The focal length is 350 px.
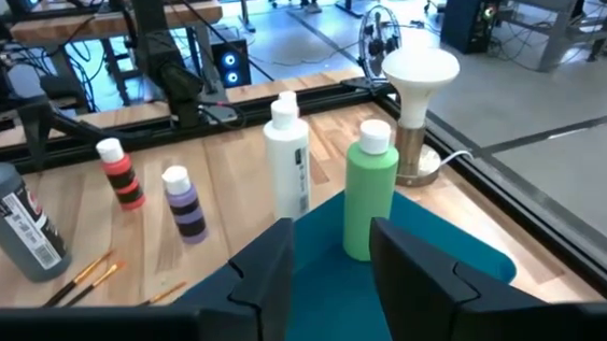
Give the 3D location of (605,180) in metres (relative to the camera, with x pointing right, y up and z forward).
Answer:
(1.559, -0.050, 1.775)

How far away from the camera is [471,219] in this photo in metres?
0.446

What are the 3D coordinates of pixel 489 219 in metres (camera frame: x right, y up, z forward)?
(0.239, -0.064, 0.445)

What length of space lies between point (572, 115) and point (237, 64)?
87.96 inches

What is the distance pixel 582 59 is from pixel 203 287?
3977 millimetres

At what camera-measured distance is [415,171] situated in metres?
0.503

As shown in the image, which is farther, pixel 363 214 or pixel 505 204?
pixel 505 204

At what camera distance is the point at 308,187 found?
1.380ft

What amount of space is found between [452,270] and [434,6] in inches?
186.99

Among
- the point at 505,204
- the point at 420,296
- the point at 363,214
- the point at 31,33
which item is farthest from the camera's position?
the point at 31,33

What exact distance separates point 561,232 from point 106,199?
0.597 meters

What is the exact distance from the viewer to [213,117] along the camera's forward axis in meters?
0.628

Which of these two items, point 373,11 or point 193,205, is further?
point 373,11

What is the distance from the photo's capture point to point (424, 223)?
374 mm

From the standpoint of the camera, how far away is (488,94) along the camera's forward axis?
2.582 m

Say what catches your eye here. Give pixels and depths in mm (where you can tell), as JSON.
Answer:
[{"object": "green bottle", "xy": [372, 189], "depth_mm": 335}, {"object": "white bottle", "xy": [285, 169], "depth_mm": 390}, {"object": "teal tray", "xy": [449, 249]}]

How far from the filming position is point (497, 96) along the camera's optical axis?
2545mm

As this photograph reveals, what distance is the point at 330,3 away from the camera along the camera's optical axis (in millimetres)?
4676
